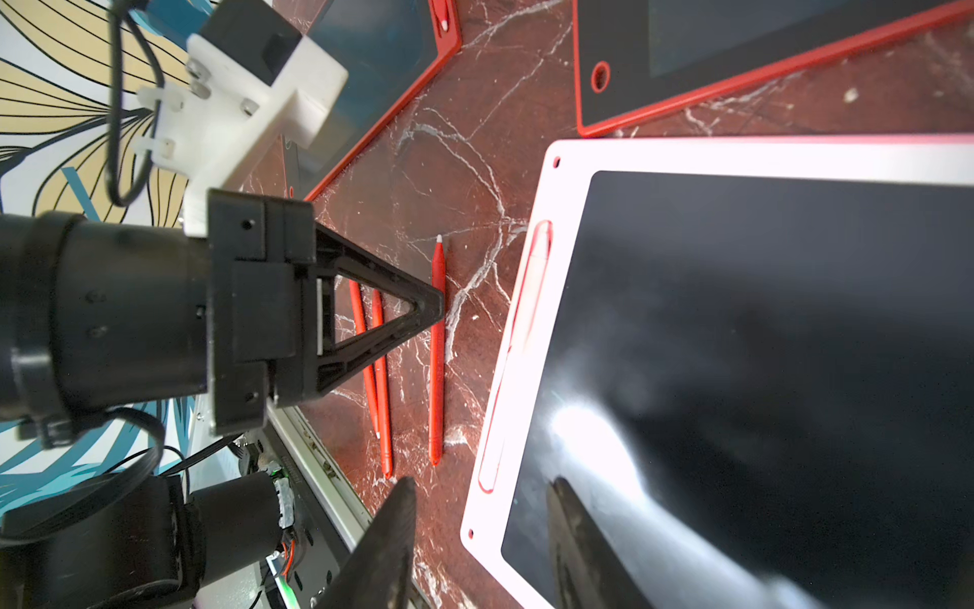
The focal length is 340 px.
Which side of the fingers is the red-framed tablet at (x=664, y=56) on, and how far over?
6.6 cm right.
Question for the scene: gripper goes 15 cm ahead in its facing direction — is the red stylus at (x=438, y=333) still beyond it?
No.
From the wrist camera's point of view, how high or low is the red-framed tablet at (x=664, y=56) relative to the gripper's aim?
10.6 cm up.
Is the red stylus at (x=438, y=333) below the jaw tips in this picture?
No.
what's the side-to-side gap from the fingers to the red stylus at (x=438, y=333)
2.4 cm left.
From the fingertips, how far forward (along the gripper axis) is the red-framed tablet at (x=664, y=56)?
8.5 cm.
